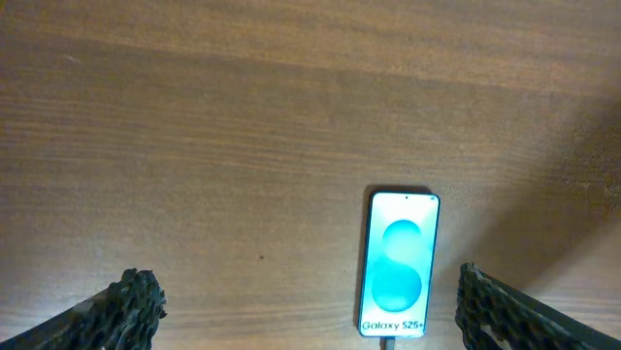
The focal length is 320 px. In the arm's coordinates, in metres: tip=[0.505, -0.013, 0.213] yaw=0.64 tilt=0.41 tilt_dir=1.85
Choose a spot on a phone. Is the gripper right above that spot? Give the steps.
Phone: pixel (404, 212)
Where the gripper would land: (276, 192)
Offset right in the image ≈ 0.129 m
Offset up in the image ≈ -0.020 m
Image right, in the arm's axes = (cos(yaw), sin(yaw)) = (cos(0.64), sin(0.64)) = (0.802, 0.597)
Image up, in the arm's axes = (-sin(yaw), cos(yaw)) = (-0.597, 0.802)
Move = offset right × image right + offset up × image up = 0.129 × (0.802, 0.597) + (-0.020) × (-0.597, 0.802) = (0.115, 0.061) m
Target = tip + move = (0.505, -0.013) + (0.115, 0.061) = (0.620, 0.048) m
Length of the move = √(0.115² + 0.061²) = 0.130 m
Lined up (within 0.02 m)? 0.130 ≥ 0.02, so no
